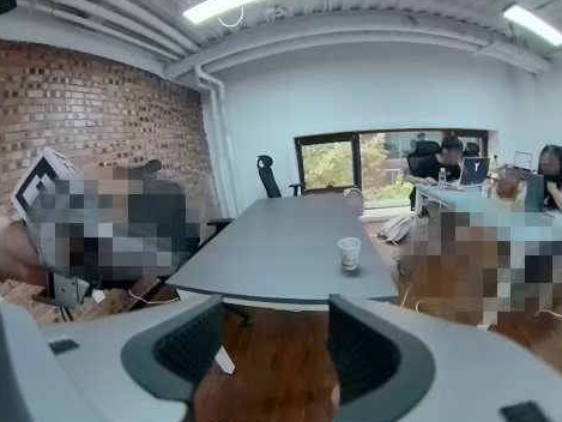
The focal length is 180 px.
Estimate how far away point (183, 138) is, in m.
2.117
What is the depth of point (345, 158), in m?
2.525
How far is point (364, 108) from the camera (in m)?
2.136
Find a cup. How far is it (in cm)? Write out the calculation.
Position in the image: (345, 253)
Opposite edges: (349, 237), (349, 270)
Span in the image = 270 - 237 = 33 px
Physical span ~ 10.7 cm
Distance = focal length * physical span / span in the image = 180 * 10.7 / 33 = 58.4 cm
